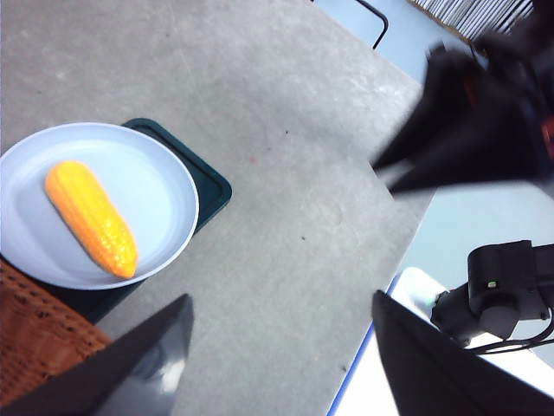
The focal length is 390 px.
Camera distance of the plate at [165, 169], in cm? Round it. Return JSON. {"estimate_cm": 49}
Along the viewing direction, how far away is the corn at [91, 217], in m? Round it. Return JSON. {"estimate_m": 0.39}
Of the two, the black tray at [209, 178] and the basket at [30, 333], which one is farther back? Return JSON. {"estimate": "black tray"}
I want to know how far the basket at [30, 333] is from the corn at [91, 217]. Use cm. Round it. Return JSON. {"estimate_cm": 12}
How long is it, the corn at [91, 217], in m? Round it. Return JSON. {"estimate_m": 0.14}
